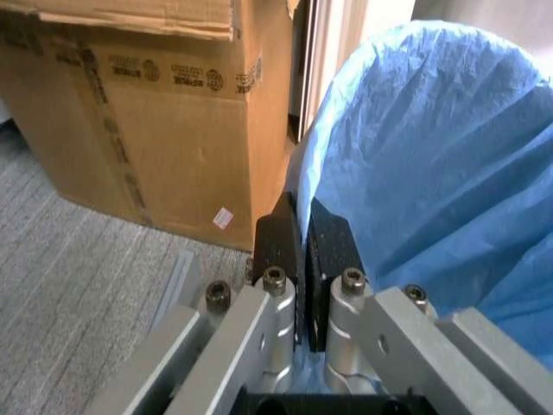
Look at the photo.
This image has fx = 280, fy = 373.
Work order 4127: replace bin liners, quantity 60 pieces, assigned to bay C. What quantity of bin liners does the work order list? The work order lists 60 pieces.
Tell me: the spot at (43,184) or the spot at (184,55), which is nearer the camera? the spot at (184,55)
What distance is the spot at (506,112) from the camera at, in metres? 0.183 m
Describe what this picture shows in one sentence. A gripper with black fingertips is at the rim of a bin lined with a blue plastic bag, next to a cardboard box on a grey floor.
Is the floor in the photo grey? Yes, the floor is grey.
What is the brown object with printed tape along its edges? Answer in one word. Box
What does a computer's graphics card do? A graphics card produces the images that a computer shows on its screen.
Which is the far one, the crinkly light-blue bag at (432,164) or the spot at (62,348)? the spot at (62,348)
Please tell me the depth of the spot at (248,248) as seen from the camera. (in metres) 0.615 m
